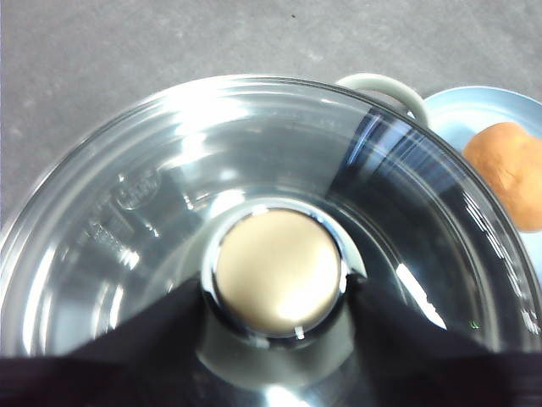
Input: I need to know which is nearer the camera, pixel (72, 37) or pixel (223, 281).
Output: pixel (223, 281)
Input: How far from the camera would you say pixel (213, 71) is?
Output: 15.2 in
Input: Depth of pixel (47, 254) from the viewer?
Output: 7.1 in
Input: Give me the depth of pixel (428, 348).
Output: 3.2 in
